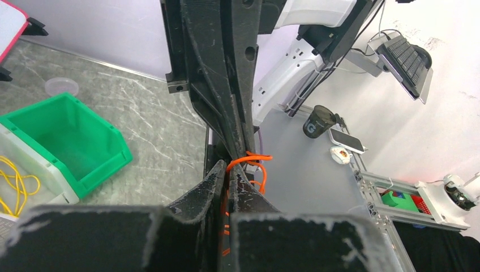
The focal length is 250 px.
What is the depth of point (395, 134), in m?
1.297
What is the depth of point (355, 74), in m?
1.034
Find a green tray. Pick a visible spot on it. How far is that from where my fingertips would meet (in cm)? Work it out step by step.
Where the fingertips would meet: pixel (229, 166), depth ≈ 14.9 cm
Green tray: pixel (57, 126), depth ≈ 50.0 cm
Ahead = object depth − fingertip depth = 50.0 − 14.9 = 35.1 cm
Right of the fingertips ≈ -37.0 cm
Down from the fingertips ≈ -4.1 cm
Straight-line distance = √(ahead² + right² + down²) = √(35.1² + (-37.0)² + (-4.1)²) = 51.2 cm
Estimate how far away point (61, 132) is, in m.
0.503
